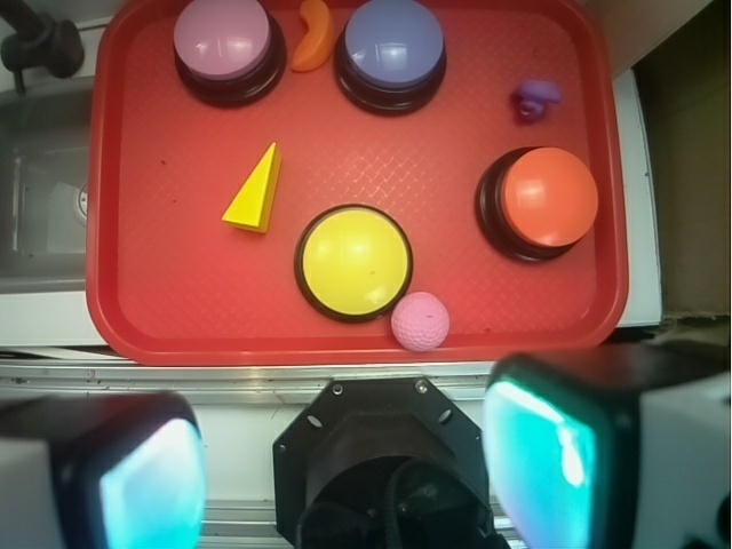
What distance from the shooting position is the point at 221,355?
0.913 feet

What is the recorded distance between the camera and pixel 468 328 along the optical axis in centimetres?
29.1

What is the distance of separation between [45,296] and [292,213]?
0.211 metres

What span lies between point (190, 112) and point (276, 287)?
0.154 m

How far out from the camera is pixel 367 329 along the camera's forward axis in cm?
28.7

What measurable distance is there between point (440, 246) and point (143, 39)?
297mm

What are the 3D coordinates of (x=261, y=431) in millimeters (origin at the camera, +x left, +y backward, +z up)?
(66, -284, -116)

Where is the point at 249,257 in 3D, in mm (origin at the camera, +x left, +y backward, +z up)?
(74, -287, 17)

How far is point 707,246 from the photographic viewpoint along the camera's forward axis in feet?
0.884

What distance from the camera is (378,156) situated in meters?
0.291

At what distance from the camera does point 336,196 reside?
0.949 ft

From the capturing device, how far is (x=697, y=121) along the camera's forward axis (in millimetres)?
264

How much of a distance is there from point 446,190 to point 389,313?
0.106 m

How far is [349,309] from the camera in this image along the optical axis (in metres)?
0.262

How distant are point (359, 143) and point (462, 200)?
9.2 centimetres

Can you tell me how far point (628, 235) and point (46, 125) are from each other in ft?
1.630

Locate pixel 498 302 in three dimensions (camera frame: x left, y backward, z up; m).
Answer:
(-0.117, -0.292, -0.018)

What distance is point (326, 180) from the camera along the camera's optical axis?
290 mm
